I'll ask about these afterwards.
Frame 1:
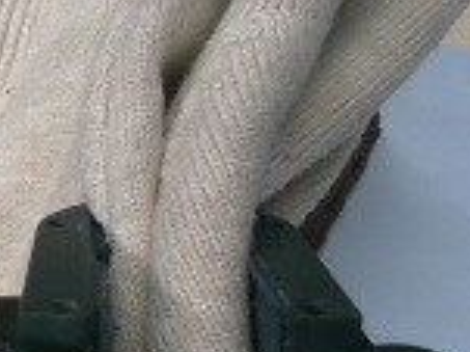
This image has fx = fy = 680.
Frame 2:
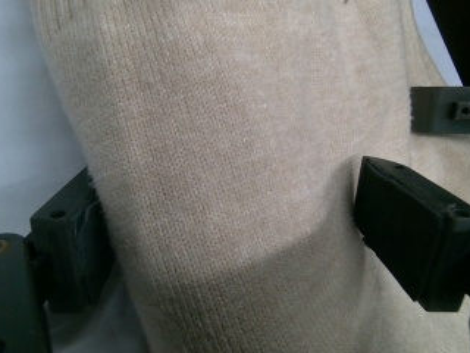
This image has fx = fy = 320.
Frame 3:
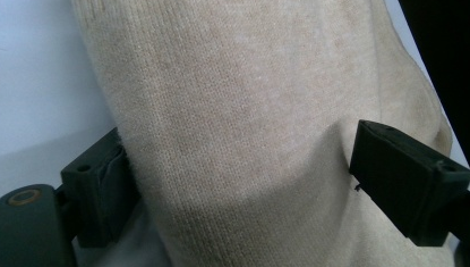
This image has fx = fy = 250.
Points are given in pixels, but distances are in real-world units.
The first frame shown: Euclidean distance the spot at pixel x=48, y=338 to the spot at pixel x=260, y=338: 0.028 m
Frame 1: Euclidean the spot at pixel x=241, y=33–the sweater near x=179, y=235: 0.030 m
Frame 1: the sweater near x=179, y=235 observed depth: 0.090 m
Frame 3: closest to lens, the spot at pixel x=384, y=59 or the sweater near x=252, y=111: the sweater near x=252, y=111
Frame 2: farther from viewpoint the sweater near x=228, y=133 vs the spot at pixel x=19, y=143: the spot at pixel x=19, y=143
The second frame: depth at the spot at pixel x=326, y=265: 0.082 m
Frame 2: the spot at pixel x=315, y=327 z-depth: 0.077 m
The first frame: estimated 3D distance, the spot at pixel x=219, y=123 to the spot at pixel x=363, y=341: 0.034 m
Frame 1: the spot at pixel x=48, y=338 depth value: 0.072 m
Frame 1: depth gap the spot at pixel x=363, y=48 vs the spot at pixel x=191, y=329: 0.032 m
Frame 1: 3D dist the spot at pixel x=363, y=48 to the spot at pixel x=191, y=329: 0.058 m
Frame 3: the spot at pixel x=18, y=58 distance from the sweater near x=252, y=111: 0.084 m
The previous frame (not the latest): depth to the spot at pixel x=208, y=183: 0.061 m
